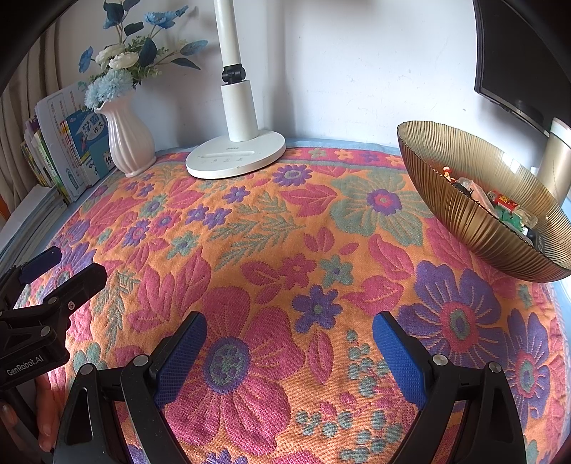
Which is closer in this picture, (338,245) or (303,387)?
(303,387)

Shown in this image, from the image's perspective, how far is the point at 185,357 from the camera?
0.079 m

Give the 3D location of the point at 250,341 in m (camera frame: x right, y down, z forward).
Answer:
(-0.023, 0.055, 0.129)

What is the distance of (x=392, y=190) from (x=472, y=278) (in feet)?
0.438

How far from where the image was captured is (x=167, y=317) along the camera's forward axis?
0.460 feet

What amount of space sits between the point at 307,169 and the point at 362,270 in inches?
6.49

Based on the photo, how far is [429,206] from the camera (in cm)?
16.8

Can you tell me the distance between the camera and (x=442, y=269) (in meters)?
0.150

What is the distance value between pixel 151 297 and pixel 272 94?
0.371 meters

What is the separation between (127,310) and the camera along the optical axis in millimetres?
144

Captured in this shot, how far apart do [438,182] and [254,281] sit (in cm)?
15.3

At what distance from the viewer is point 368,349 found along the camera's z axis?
11.8 centimetres

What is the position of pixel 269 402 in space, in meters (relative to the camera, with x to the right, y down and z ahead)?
(-0.010, 0.083, 0.102)

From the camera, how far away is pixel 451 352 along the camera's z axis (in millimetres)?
105

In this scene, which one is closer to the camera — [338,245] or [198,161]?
[338,245]

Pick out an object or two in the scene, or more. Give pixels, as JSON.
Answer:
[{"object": "ribbed amber-gold glass bowl", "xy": [460, 211]}]

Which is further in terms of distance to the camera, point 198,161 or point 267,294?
point 198,161

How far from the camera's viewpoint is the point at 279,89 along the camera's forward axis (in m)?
0.311
